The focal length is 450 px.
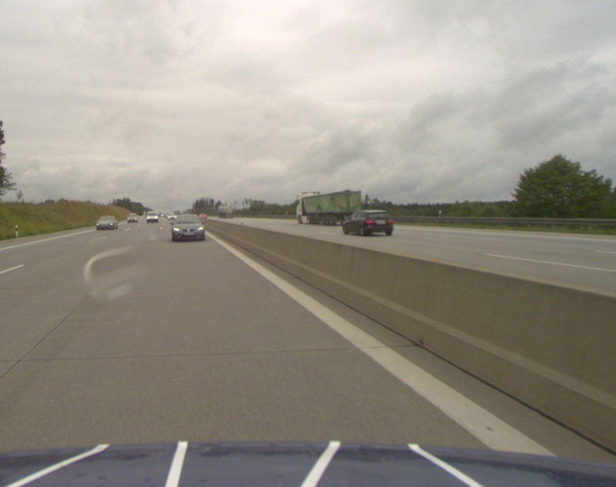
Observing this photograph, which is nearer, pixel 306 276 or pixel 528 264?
pixel 306 276

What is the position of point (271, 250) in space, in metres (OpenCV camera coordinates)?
(-1.24, 0.20, 13.48)

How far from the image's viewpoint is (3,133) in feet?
168

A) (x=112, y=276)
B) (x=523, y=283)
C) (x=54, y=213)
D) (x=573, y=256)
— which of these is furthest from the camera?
(x=54, y=213)

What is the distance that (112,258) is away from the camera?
15.5 m

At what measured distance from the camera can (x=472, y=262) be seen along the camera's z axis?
52.9 feet

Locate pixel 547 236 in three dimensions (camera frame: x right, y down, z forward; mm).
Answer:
(11387, -495, 27235)

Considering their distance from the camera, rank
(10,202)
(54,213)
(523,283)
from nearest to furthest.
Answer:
(523,283)
(10,202)
(54,213)

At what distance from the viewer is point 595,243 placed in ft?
73.9

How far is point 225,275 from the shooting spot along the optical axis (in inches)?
455

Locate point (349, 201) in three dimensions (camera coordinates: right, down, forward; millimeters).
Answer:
(3045, -3807, 43296)

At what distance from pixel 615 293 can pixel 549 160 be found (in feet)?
110

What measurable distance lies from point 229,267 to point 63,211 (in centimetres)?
6647

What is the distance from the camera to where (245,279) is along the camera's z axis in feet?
35.9

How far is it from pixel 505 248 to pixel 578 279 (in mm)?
8190

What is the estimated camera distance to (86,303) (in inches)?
307

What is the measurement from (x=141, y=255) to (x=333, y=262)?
10.6 m

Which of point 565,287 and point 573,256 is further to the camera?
point 573,256

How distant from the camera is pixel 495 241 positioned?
80.6 feet

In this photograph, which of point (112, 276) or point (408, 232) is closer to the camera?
point (112, 276)

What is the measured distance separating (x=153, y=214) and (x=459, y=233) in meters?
52.9

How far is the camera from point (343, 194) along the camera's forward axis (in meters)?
43.6

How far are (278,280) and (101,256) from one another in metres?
9.02
